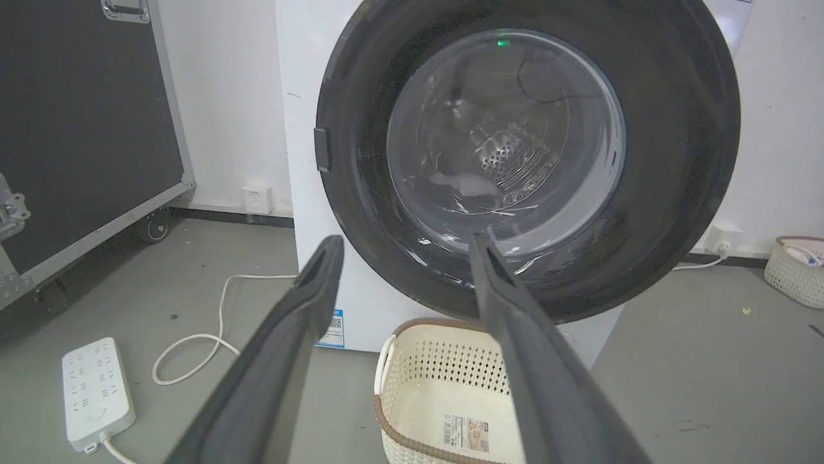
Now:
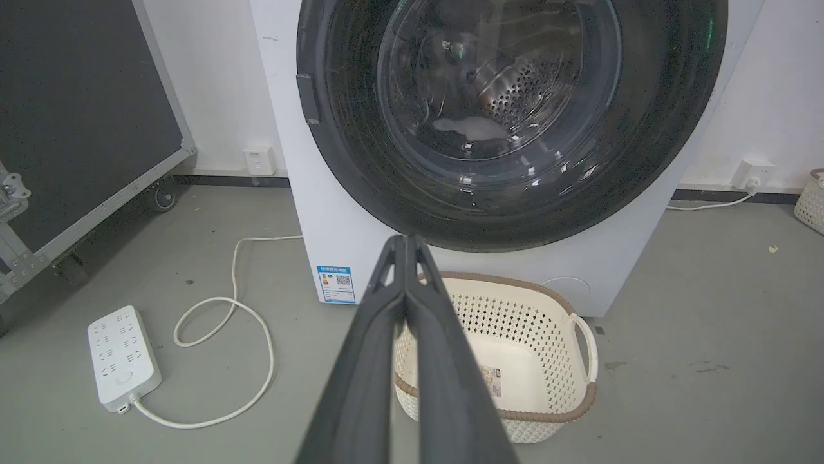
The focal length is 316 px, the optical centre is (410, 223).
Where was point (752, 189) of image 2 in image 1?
[723, 252]
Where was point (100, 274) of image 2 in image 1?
[81, 302]
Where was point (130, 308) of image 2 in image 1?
[110, 340]
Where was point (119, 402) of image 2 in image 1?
[88, 441]
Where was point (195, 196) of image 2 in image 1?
[187, 230]
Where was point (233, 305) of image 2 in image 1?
[217, 344]
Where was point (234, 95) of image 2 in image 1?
[241, 136]
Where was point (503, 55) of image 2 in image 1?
[496, 120]
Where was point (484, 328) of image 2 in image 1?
[472, 380]
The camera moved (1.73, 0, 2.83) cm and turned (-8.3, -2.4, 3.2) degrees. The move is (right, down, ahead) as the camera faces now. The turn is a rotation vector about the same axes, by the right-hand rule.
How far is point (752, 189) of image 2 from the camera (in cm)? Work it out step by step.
Same point in image 1: (723, 252)
Lens distortion: too large to triangulate
Depth by eye ≈ 99.2 cm
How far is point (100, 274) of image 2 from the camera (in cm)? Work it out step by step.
Same point in image 1: (81, 302)
Lens distortion: too large to triangulate
Depth by eye ≈ 82.7 cm
